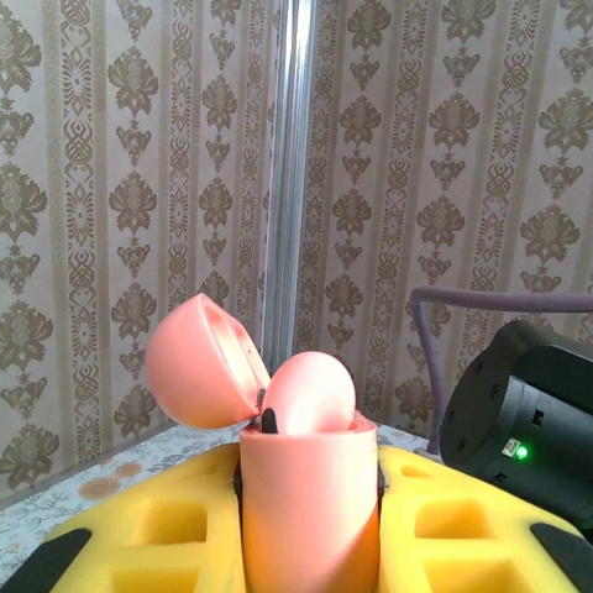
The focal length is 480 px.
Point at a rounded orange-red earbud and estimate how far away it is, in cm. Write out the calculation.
Position in the image: (311, 393)
Endpoints: (269, 392), (355, 392)
Size in the image = 355 - 269 = 86 px
Actual size ≈ 1.6 cm
Distance from the camera = focal length × actual size / size in the image = 480 × 1.6 / 86 = 8.9 cm
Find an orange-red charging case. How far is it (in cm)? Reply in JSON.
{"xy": [309, 494], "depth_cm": 6.8}
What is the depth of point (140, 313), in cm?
61.4
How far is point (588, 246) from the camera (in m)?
0.581
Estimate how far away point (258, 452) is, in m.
0.072
